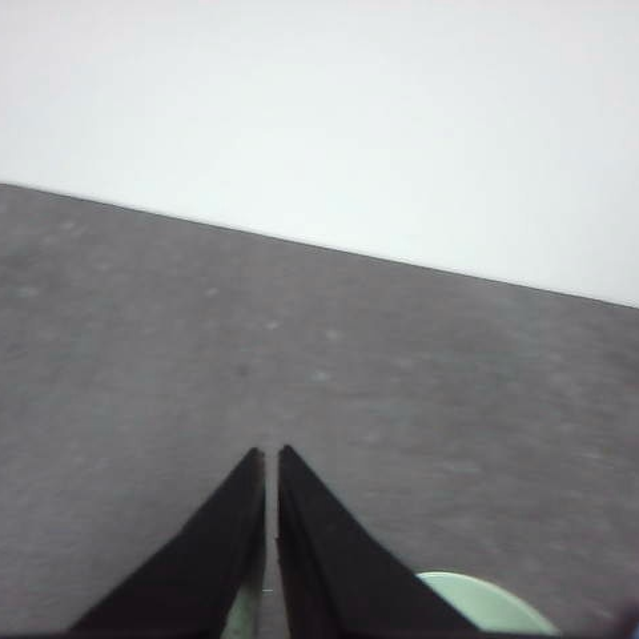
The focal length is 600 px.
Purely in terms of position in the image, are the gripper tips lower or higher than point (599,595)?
Higher.
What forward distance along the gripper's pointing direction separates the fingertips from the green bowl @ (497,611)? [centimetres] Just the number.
16.8
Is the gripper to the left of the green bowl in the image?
Yes.
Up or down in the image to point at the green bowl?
down
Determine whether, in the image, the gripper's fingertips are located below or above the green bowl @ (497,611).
Above.
